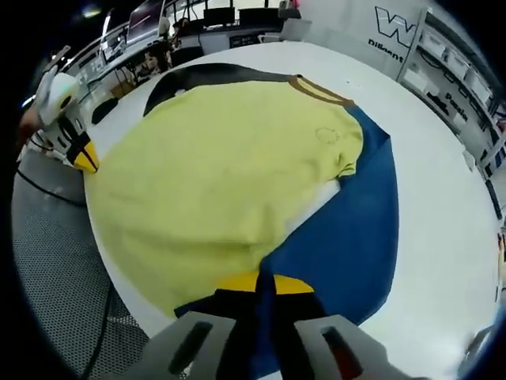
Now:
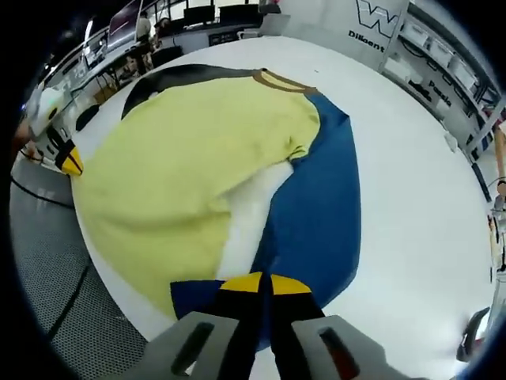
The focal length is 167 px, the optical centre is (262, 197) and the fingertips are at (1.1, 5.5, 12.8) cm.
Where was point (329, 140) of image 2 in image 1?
[373, 159]
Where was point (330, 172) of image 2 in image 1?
[376, 194]
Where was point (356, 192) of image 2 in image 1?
[395, 214]
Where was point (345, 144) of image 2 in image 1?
[387, 165]
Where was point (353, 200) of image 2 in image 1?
[391, 223]
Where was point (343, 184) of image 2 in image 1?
[384, 205]
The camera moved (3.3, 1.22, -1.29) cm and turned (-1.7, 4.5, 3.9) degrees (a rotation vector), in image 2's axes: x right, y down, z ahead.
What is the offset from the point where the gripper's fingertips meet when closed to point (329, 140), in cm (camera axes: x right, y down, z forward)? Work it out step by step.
In image 1: (373, 159)
Lens distortion: too large to triangulate
Estimated depth ≈ 19.3 cm
Right of the camera ≈ 8.5 cm
Down from the camera ≈ -7.3 cm
From the fingertips = (right, down, depth) − fingertips = (8.5, -7.3, 19.3) − (1.1, 5.5, 12.8) = (7.4, -12.8, 6.5) cm
If I closed now, would that point be between the fingertips? no
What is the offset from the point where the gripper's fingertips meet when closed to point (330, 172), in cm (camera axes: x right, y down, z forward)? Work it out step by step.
In image 1: (376, 194)
Lens distortion: too large to triangulate
Estimated depth ≈ 16.6 cm
Right of the camera ≈ 7.1 cm
Down from the camera ≈ -2.7 cm
From the fingertips = (right, down, depth) − fingertips = (7.1, -2.7, 16.6) − (1.1, 5.5, 12.8) = (6.0, -8.2, 3.8) cm
If I closed now, would that point be between the fingertips? no
